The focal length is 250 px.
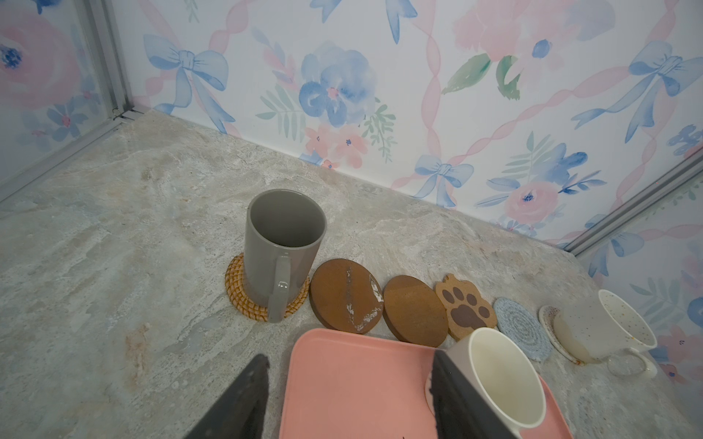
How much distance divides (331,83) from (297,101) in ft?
0.25

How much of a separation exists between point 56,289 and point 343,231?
352 mm

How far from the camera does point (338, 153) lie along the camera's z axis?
1.868ft

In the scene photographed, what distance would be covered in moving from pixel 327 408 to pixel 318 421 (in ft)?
0.04

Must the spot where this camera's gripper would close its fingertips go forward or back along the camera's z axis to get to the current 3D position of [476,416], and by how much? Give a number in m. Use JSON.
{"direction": "back", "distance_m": 0.030}

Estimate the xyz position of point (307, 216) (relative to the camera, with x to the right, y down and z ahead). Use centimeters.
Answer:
(-4.5, -1.0, 28.8)

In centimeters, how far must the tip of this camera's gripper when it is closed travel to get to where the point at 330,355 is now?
22.1

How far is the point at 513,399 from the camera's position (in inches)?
10.09

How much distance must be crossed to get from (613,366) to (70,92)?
1.05 meters

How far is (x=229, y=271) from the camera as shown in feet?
1.03

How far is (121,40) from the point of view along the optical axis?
1.428 ft

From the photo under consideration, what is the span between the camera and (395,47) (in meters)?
0.44

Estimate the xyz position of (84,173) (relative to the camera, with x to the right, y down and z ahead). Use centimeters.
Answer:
(-36.0, -6.6, 34.0)

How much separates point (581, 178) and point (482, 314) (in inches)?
18.44

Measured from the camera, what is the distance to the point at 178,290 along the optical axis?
0.28 metres

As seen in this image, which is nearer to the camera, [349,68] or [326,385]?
[326,385]

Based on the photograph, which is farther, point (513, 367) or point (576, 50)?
point (576, 50)

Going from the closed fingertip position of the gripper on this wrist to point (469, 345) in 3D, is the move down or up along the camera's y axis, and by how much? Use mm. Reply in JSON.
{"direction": "down", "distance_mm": 61}

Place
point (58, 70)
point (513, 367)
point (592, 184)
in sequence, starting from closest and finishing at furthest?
point (513, 367)
point (58, 70)
point (592, 184)

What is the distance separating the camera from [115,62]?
43.5cm

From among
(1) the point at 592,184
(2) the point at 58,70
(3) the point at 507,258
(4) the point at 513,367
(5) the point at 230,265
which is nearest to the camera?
(4) the point at 513,367

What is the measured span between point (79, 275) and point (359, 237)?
360mm

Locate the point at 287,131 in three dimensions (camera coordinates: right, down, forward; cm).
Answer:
(-12.6, -19.0, 53.7)

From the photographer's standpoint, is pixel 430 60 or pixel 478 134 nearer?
pixel 430 60

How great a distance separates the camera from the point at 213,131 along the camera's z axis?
501 mm

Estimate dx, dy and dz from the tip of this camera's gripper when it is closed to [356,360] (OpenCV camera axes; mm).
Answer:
(14, 103, 207)

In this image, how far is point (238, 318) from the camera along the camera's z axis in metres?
0.29
